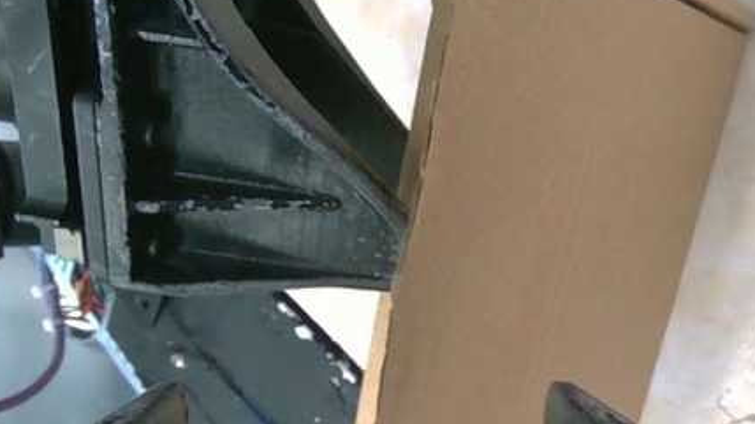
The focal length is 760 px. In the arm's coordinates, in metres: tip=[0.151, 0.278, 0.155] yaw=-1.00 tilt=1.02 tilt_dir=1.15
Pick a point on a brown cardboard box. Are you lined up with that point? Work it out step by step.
Brown cardboard box: at (585, 43)
Where the gripper would land if lowered straight down: (416, 384)
Offset right in the image ≈ 0.023 m
Offset up in the image ≈ 0.072 m
Image right, in the arm's axes = (cos(yaw), sin(yaw)) = (cos(-1.00), sin(-1.00)) = (0.540, -0.841)
Image up, in the arm's axes = (-sin(yaw), cos(yaw)) = (0.841, 0.540)
Move = offset right × image right + offset up × image up = 0.023 × (0.540, -0.841) + 0.072 × (0.841, 0.540) = (0.073, 0.020) m
Goal = tip + move = (0.151, 0.278) + (0.073, 0.020) = (0.224, 0.298) m
Distance to move = √(0.073² + 0.020²) = 0.076 m
Lined up (within 0.02 m)? 0.076 ≥ 0.02, so no
